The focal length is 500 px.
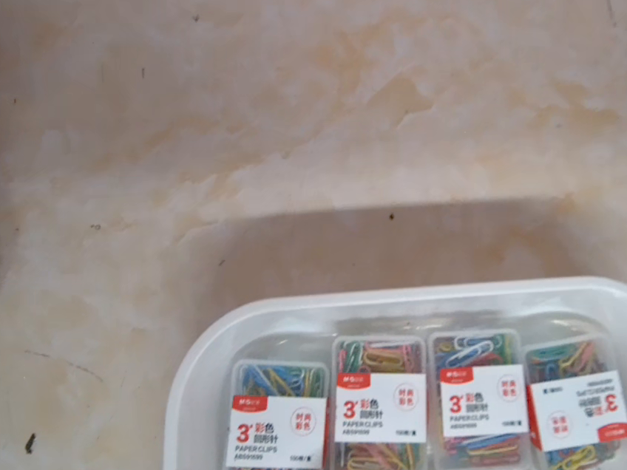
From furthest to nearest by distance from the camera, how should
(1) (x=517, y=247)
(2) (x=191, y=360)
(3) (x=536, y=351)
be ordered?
(1) (x=517, y=247)
(3) (x=536, y=351)
(2) (x=191, y=360)

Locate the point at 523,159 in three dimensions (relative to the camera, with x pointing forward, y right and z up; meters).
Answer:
(0.301, 0.134, 0.045)

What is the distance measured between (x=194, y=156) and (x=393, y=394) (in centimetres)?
18.0

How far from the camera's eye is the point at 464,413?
25.4 centimetres

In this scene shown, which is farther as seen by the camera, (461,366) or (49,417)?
(49,417)

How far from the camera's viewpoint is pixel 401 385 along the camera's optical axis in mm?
260

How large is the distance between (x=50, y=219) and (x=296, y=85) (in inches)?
6.51

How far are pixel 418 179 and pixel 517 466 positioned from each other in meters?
0.161

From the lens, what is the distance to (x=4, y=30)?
348 millimetres

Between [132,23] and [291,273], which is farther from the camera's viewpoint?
[132,23]

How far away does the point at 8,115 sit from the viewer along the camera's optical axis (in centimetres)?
33.8

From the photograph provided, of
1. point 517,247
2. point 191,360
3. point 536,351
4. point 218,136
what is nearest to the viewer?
point 191,360

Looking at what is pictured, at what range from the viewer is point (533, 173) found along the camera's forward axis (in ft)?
0.981

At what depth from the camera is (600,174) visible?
0.294 meters

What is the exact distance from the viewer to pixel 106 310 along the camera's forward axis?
0.312 m

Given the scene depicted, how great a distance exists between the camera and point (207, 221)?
1.032 ft

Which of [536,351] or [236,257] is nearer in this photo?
[536,351]

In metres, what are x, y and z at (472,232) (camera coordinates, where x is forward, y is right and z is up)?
(0.297, 0.100, 0.001)

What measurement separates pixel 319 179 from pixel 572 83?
0.177 metres

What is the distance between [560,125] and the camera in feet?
0.991

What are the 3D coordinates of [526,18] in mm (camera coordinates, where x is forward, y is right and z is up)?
(316, 144, 136)

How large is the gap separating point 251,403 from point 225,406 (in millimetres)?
14

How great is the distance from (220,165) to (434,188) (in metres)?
0.133
